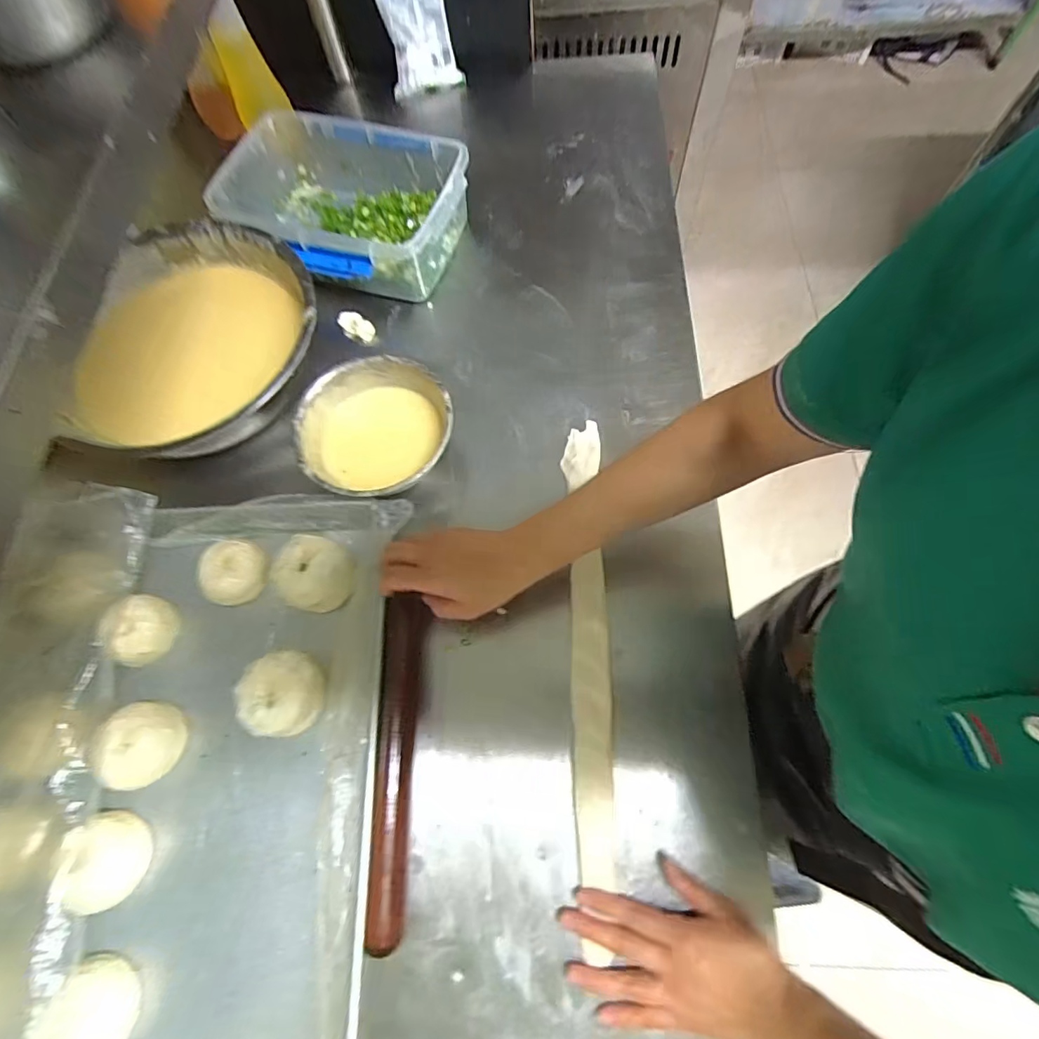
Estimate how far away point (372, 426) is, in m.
0.54
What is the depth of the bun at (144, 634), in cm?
51.8
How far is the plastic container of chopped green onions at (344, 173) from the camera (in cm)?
69.8
